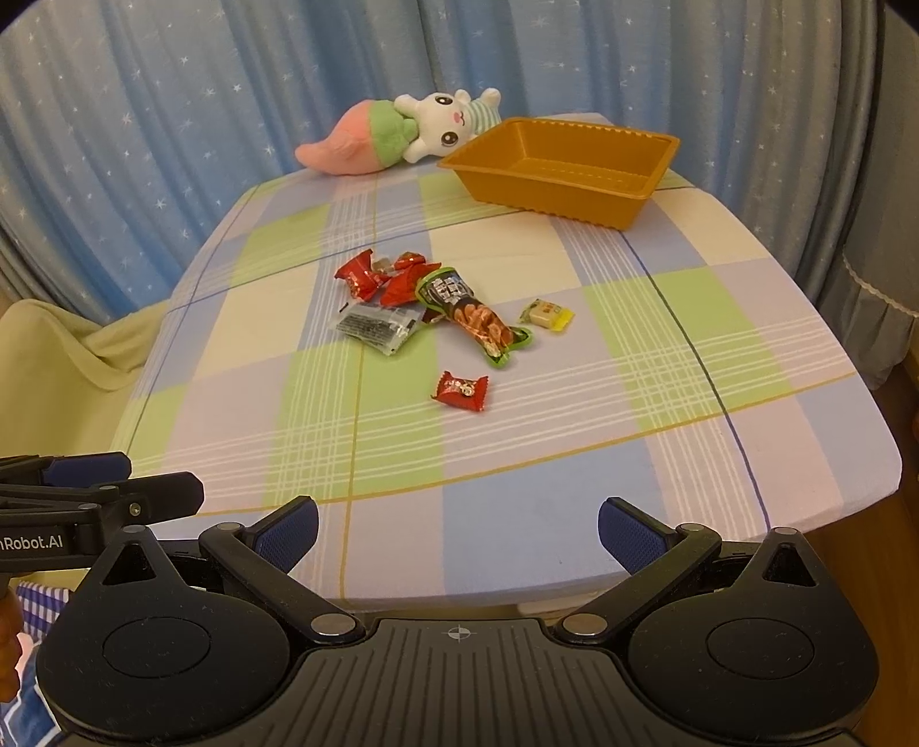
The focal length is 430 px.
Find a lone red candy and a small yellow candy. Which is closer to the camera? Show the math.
Lone red candy: pixel (461, 392), depth ≈ 32.9 cm
Small yellow candy: pixel (547, 315), depth ≈ 36.8 cm
Comparison: 32.9 < 36.8
Answer: lone red candy
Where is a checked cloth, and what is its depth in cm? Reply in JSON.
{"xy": [661, 345], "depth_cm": 33.7}
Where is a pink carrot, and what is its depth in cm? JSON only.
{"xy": [401, 135], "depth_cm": 61.7}
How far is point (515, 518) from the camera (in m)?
0.275
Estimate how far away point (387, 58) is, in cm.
64.2
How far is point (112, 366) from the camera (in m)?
1.048
